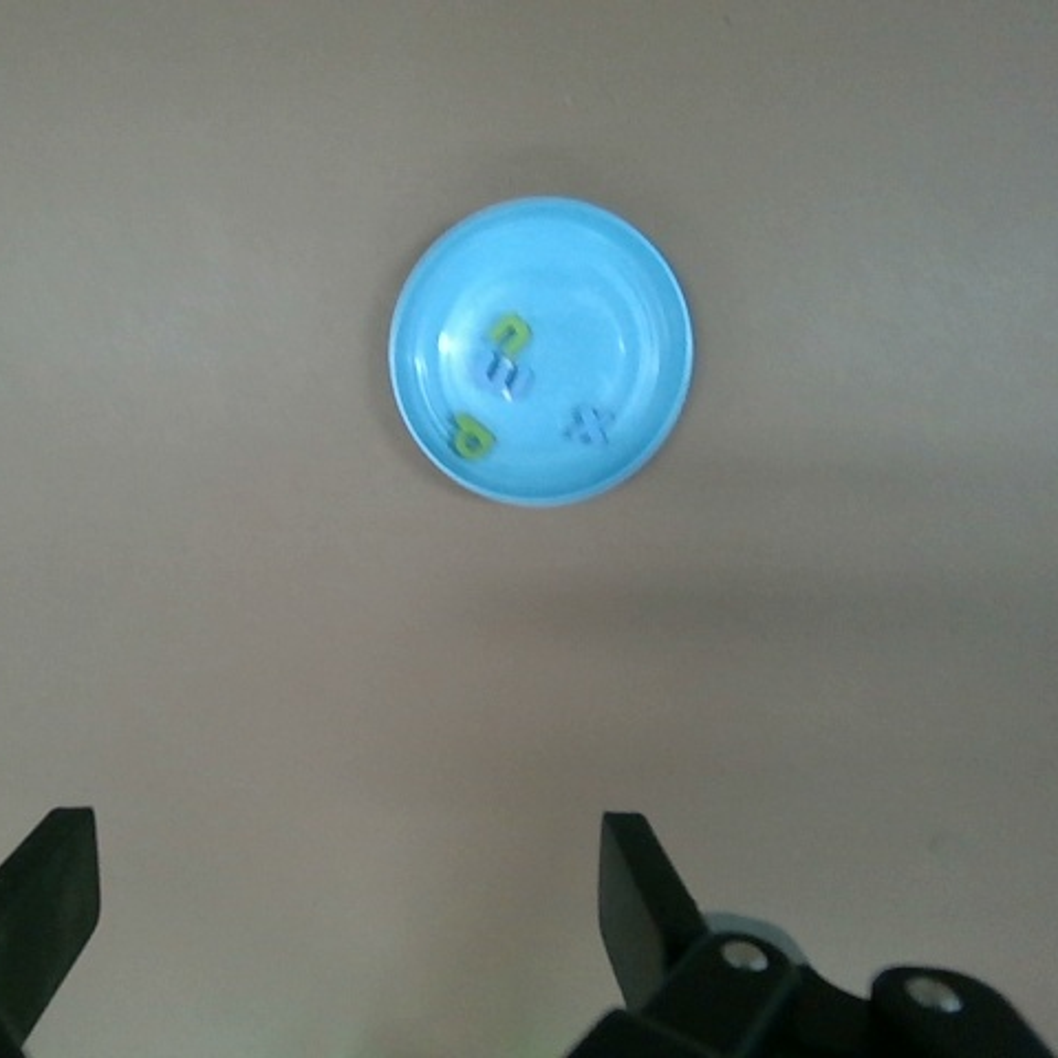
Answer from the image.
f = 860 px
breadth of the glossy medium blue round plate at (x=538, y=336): 19.9 centimetres
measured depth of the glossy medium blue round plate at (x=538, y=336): 58.5 centimetres
